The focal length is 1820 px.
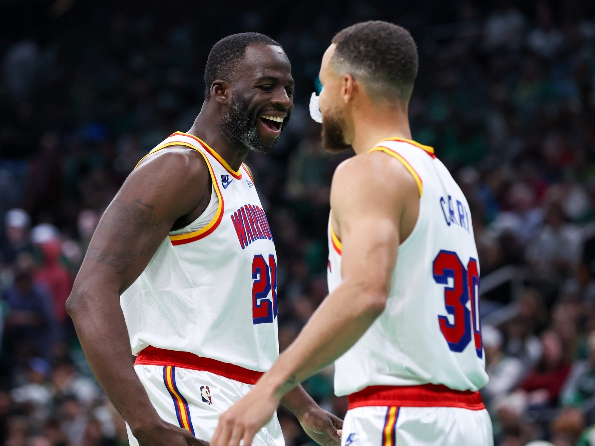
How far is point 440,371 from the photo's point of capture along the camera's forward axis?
239 inches

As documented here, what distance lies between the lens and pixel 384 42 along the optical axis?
20.6ft

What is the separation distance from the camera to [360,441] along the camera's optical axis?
20.0 ft

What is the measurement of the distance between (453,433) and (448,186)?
3.03ft

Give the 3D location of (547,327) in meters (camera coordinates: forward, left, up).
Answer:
(19.96, -2.74, -1.15)

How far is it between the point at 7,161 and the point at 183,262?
86.7 ft

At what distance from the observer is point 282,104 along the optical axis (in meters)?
8.27

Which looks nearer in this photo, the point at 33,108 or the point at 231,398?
the point at 231,398

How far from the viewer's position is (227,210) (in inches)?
308

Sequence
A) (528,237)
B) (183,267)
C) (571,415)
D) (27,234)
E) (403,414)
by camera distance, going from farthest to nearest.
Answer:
1. (27,234)
2. (528,237)
3. (571,415)
4. (183,267)
5. (403,414)

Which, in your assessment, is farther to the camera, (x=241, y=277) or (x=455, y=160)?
(x=455, y=160)

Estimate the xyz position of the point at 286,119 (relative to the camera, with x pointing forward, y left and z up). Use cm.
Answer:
(853, 5, 48)

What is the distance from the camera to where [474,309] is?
20.9ft

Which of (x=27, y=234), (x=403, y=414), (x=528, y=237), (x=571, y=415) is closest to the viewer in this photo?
(x=403, y=414)

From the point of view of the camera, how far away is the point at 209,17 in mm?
38318

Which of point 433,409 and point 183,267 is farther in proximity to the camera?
point 183,267

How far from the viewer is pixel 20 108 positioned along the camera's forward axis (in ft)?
114

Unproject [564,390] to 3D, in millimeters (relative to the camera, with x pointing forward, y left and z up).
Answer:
(17883, -2629, -1651)

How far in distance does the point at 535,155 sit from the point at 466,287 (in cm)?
1879

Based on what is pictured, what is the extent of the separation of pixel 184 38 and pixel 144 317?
29.1m

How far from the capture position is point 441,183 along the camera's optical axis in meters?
6.41

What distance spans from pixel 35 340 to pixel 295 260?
11.9 ft

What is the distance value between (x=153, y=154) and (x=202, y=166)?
0.24 metres
